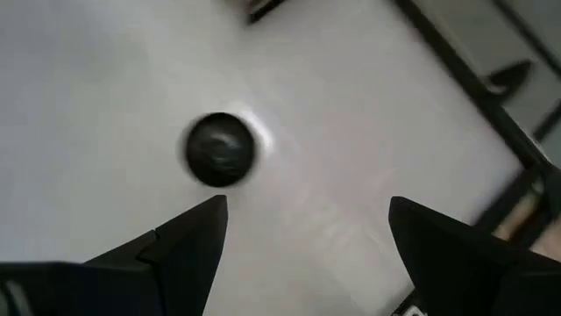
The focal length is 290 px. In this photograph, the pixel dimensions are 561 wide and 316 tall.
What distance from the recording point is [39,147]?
318 millimetres

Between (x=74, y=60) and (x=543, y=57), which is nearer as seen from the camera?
(x=74, y=60)

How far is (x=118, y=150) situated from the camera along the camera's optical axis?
33.2cm

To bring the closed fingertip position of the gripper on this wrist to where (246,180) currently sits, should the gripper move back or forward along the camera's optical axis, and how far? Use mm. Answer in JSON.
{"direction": "forward", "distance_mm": 242}

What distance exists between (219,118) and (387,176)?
9.18 inches

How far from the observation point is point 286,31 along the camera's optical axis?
15.05 inches

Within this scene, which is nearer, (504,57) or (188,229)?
(188,229)

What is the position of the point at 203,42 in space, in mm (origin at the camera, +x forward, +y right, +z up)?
(362, -103, 149)

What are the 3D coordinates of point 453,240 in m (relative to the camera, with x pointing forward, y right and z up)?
(0.072, 0.043, -0.021)

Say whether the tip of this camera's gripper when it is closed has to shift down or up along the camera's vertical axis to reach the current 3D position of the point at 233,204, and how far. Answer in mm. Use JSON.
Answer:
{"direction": "down", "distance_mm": 36}

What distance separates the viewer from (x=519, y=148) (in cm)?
41.1

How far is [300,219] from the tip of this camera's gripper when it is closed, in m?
0.25

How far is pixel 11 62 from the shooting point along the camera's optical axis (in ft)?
1.05

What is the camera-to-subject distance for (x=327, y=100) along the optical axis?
14.97 inches

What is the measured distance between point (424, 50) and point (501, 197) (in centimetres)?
23.8

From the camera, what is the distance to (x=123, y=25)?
1.136 ft

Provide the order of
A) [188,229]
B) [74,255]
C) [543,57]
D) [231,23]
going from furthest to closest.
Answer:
[543,57] > [231,23] > [74,255] > [188,229]

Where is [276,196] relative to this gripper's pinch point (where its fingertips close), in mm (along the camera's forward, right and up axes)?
(246, -21, -27)

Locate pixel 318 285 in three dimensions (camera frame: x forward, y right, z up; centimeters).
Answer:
(35.0, 4.2, -15.6)

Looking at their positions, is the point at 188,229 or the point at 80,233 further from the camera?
the point at 80,233

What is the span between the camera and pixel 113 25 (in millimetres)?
344

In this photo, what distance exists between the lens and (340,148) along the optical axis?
0.38 meters

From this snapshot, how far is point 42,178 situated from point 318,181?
12.60 inches

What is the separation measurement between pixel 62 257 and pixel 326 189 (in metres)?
0.31

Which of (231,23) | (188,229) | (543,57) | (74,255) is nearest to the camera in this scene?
(188,229)

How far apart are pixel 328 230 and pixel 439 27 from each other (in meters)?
0.33

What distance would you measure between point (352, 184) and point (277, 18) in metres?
0.24
